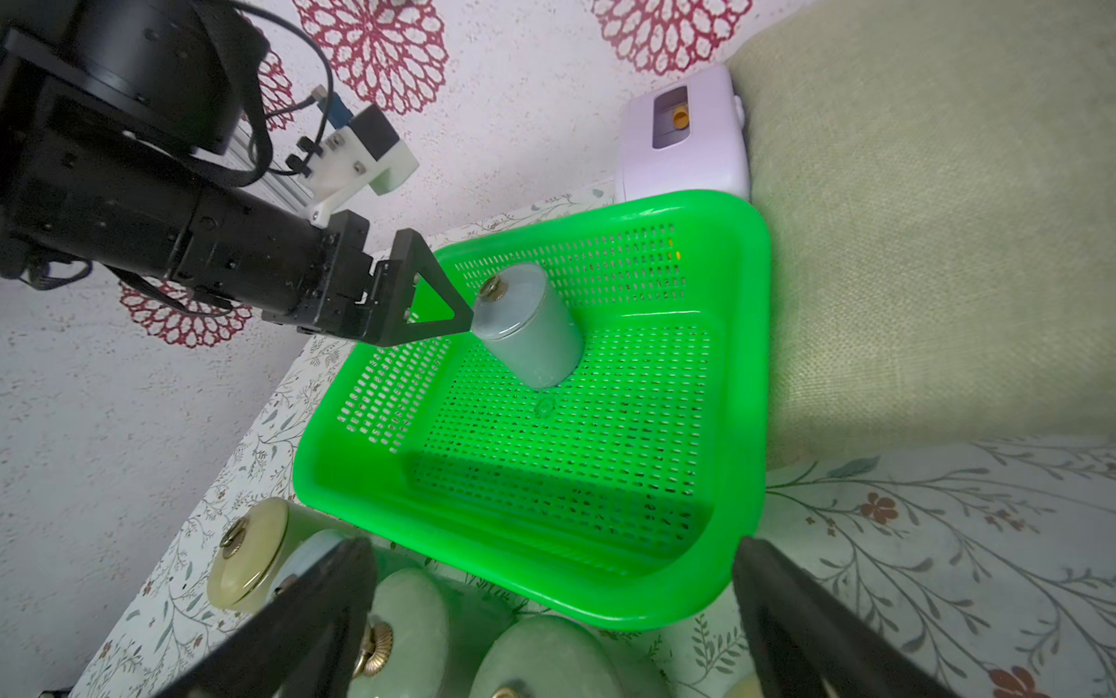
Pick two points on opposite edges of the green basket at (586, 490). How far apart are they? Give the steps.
Actual size ≈ 27.0 cm
Edges: (487, 579), (649, 199)
Size in pixels = sqrt((649 - 487)^2 + (579 - 199)^2) = 413 px
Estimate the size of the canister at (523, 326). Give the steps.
Actual size ≈ 10.9 cm
Edges: (492, 276), (558, 382)
Size in pixels = sqrt((558 - 492)^2 + (382 - 276)^2) = 125 px
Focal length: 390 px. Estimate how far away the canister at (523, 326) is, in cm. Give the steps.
Distance = focal length * actual size / size in pixels = 390 * 10.9 / 125 = 34.0 cm
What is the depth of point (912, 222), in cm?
17.9
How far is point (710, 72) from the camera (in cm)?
38.1
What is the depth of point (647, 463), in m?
0.296
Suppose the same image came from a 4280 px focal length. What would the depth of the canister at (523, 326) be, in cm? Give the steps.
Distance = focal length * actual size / size in pixels = 4280 * 10.9 / 125 = 373.2 cm
